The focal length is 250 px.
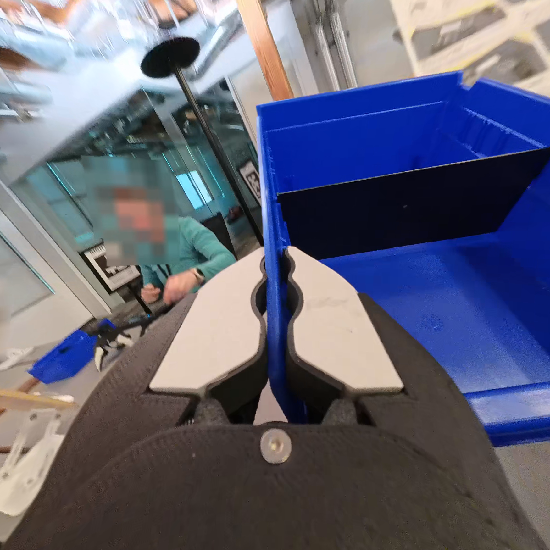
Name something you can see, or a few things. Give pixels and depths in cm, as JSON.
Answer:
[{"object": "blue bin", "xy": [433, 310], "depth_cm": 18.9}]

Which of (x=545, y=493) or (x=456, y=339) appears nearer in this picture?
(x=456, y=339)

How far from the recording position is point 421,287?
0.667 feet

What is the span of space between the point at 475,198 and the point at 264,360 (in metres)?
0.215

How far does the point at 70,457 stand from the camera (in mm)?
52

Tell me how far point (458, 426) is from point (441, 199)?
18.8 centimetres

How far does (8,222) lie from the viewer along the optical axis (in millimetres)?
3980

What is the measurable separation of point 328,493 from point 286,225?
6.80 inches

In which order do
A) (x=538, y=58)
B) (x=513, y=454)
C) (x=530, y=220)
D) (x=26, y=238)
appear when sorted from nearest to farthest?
(x=530, y=220)
(x=513, y=454)
(x=538, y=58)
(x=26, y=238)

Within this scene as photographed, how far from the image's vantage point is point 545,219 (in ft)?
0.585

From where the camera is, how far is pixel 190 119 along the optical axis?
4424 millimetres

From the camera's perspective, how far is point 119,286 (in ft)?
5.378

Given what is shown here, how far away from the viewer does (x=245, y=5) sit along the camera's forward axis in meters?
2.185

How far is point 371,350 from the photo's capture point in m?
0.072

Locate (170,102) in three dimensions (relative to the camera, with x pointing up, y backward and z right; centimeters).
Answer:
(259.9, -375.3, -155.4)

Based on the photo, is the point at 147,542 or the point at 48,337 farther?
the point at 48,337

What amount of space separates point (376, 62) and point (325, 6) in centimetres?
99.8

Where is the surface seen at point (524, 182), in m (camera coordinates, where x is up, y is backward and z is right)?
(0.069, -0.183, 0.184)
